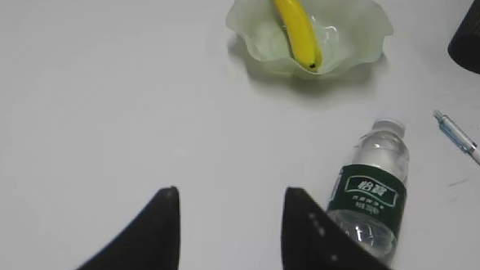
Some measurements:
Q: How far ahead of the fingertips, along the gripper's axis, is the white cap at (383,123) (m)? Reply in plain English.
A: Along the gripper's pointing direction, the white cap at (383,123) lies ahead of the fingertips by 0.288 meters.
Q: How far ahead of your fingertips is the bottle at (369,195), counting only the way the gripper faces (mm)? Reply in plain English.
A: The forward offset of the bottle at (369,195) from the gripper's fingertips along the tool axis is 195 millimeters.
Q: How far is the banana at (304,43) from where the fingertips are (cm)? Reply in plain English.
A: The straight-line distance between the gripper tips and the banana at (304,43) is 40.3 centimeters.
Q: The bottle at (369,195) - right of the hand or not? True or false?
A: True
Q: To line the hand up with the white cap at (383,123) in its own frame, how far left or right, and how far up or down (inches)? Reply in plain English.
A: To line the gripper up with the white cap at (383,123) in its own frame, it should move 6.5 inches to the right and 3.5 inches down.
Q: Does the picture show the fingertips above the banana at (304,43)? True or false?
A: False.
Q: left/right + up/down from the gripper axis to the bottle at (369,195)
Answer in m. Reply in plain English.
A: To line the gripper up with the bottle at (369,195) in its own frame, it should move 0.122 meters to the right and 0.115 meters down.
